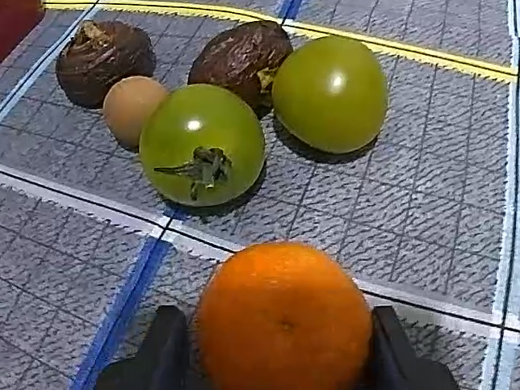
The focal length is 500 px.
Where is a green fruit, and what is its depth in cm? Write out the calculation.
Location: (328, 93)
Edges: (330, 35), (330, 153)
Apparent span = 153 − 35 = 118 px
Actual span ≈ 3.7 cm
Distance = focal length × actual span / apparent span = 500 × 3.7 / 118 = 15.7 cm
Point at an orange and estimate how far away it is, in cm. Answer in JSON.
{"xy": [283, 322], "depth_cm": 9.6}
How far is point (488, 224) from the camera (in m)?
0.143
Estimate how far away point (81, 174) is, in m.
0.167
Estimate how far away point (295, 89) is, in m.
0.146
